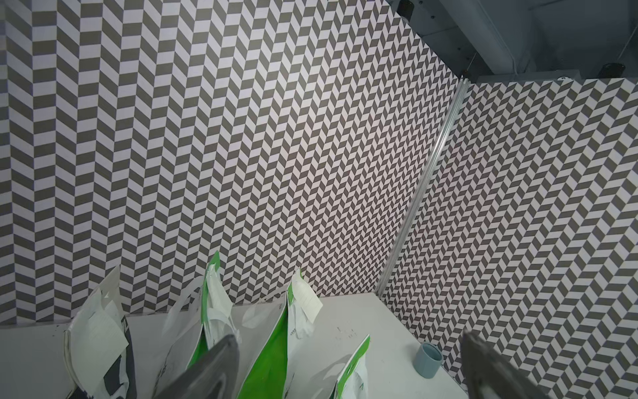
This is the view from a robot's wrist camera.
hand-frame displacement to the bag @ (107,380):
32 centimetres left, 24 centimetres down, 12 centimetres forward
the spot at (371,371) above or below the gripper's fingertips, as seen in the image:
below
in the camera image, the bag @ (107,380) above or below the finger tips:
below
